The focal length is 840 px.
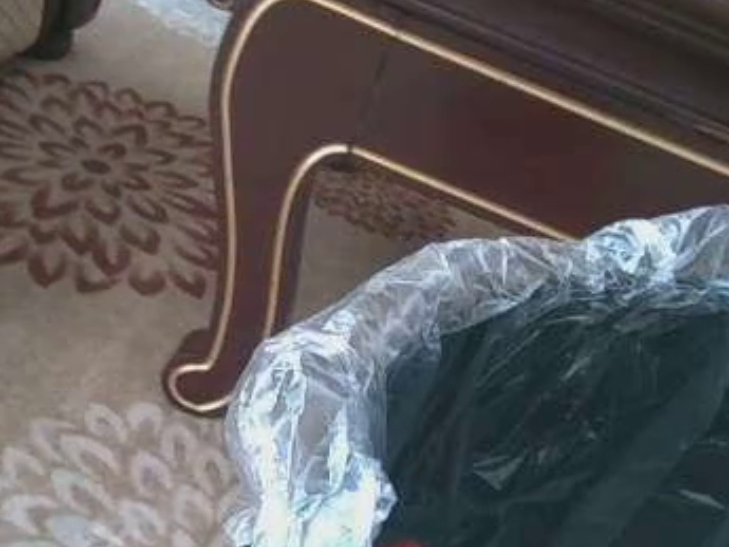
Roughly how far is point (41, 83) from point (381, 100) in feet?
2.68

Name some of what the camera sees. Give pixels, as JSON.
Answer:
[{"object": "trash bin", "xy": [637, 465]}]

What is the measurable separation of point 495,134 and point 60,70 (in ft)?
3.05

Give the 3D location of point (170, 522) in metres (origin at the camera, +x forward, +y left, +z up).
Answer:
(0.680, 0.165, -0.212)

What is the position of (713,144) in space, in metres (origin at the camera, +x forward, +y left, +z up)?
(0.597, -0.229, 0.083)

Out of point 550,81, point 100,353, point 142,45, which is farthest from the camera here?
point 142,45

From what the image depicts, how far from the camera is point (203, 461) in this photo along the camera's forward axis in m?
0.75

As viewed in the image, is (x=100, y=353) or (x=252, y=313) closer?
(x=252, y=313)

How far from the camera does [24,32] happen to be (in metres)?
1.20

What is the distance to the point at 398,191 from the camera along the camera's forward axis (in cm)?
140.3

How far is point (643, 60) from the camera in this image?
1.902ft

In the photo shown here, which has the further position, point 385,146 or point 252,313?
point 252,313

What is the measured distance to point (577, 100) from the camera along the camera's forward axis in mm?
599

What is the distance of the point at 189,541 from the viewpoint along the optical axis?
2.200ft

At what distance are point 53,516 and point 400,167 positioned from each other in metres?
0.39

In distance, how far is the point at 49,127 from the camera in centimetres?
115.4

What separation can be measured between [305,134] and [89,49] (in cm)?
91.6

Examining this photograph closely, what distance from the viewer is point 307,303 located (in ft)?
3.39
